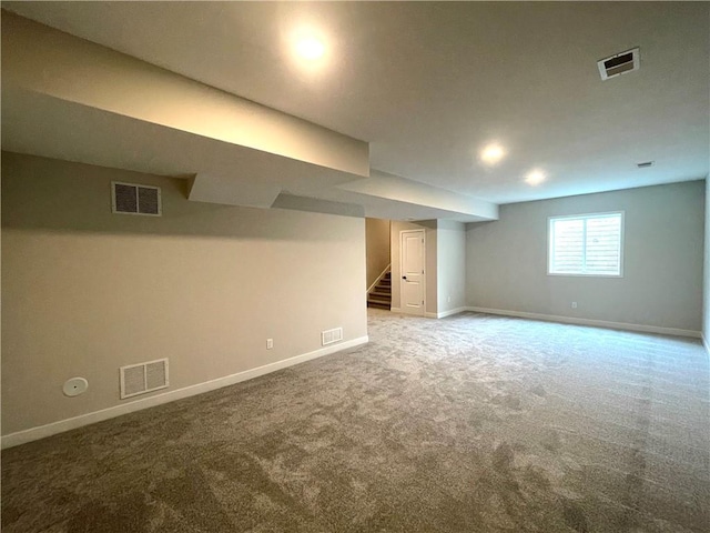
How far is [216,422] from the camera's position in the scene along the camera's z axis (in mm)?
2727

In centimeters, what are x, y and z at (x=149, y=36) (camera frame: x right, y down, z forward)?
(-108, -121, 164)

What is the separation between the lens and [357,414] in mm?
2807

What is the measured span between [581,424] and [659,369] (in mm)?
2175

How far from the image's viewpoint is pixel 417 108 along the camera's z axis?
8.09ft

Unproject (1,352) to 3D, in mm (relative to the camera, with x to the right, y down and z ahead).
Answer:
(-2718, 661, 2395)

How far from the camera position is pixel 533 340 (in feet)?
17.0

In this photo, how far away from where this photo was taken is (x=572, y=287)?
6.46 meters

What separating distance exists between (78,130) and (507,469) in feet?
11.8

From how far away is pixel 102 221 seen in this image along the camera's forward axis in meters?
2.83

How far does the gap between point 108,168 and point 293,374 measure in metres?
2.87

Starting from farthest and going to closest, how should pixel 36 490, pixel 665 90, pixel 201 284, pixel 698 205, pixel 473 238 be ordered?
pixel 473 238 > pixel 698 205 > pixel 201 284 > pixel 665 90 > pixel 36 490

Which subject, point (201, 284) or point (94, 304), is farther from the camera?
point (201, 284)

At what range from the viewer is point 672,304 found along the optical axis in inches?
212

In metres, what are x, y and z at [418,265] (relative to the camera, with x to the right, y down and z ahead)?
(1.54, -0.01, 7.54)

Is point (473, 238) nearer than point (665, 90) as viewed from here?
No

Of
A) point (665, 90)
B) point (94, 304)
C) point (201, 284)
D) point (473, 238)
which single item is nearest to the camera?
point (665, 90)

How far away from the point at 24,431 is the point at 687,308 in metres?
8.72

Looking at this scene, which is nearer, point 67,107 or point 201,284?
point 67,107

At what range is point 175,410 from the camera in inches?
117

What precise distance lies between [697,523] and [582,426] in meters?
0.95

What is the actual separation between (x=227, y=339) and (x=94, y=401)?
1.24 metres

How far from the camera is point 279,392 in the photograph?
3332 mm
